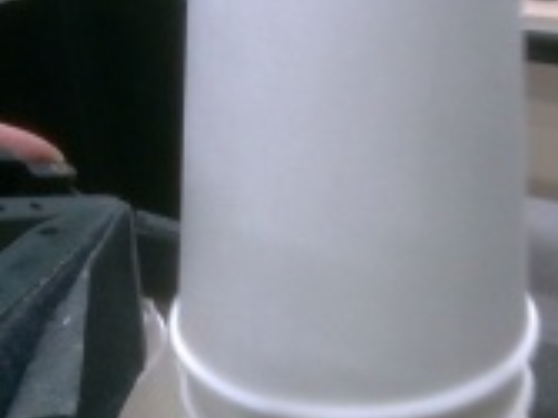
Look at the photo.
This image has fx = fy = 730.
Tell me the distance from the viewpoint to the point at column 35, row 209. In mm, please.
195 mm.
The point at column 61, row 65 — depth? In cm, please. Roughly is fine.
148 cm.
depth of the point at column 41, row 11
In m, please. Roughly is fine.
1.43 m.
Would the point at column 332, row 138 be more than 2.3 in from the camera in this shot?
Yes.
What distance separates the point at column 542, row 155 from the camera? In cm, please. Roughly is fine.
156 cm.
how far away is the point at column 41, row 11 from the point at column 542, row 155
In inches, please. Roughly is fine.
42 in.
